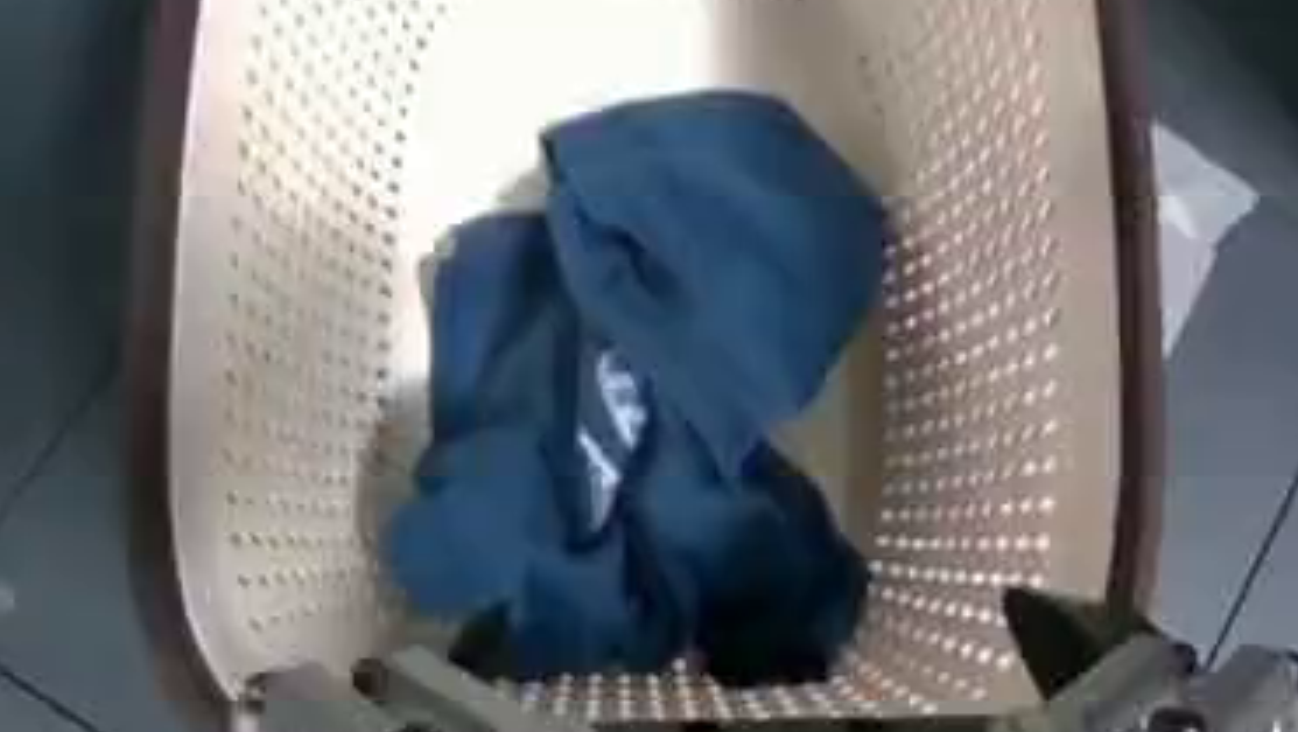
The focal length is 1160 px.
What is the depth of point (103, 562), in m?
0.529
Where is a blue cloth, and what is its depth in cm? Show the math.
Pixel: (649, 309)
Endpoints: (430, 371), (815, 394)
Size in the image = √((815 − 430)² + (394 − 371)²) = 386 px
True size ≈ 17.6 cm
Distance = focal length × true size / size in the image = 1160 × 17.6 / 386 = 52.9 cm
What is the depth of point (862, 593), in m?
0.517
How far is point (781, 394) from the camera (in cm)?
49.1
